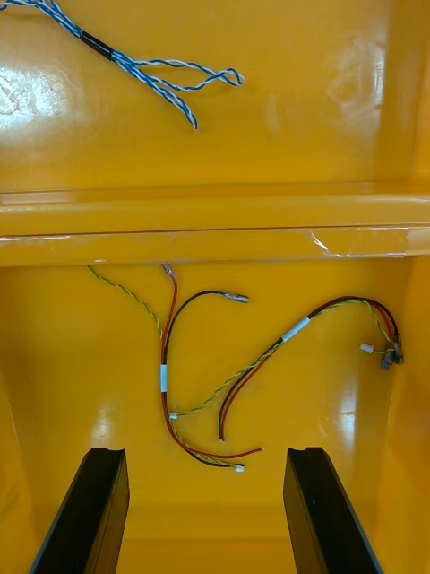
- Report the point-to-point distance between point (80, 382) and point (338, 342).
A: 93 mm B: 412 mm C: 45 mm D: 196 mm
- D
- Can you tell how far point (159, 104) is from the camera?
A: 747 mm B: 213 mm C: 399 mm
- B
- Quick one: depth of point (397, 160)?
A: 133 mm B: 80 mm C: 48 mm D: 222 mm
- D
- Could you estimate how far point (362, 172) is from the camera?
A: 224 mm B: 139 mm
- A
- Is point (80, 382) at a shallower depth than point (406, 129)?
A: No B: Yes
- A
